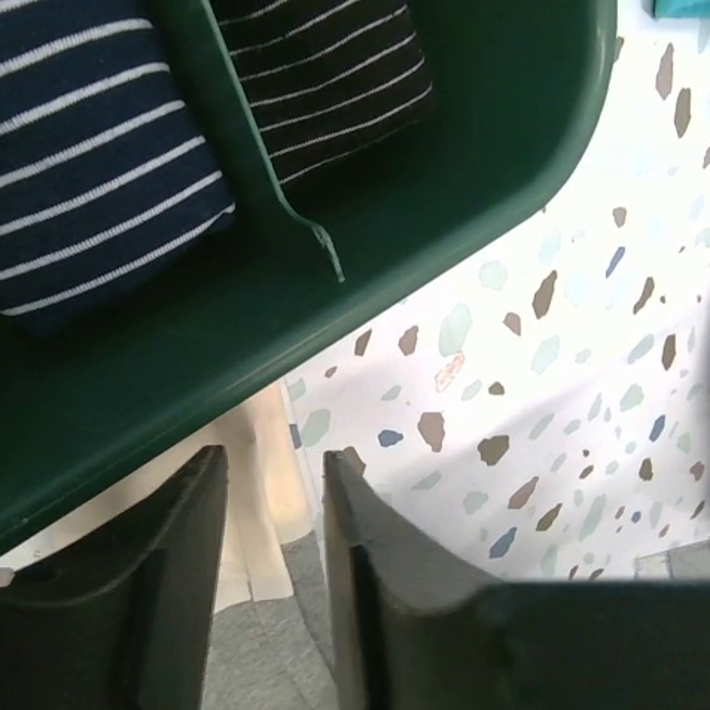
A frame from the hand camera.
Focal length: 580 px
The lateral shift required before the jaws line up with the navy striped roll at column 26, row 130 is 3.1 centimeters left.
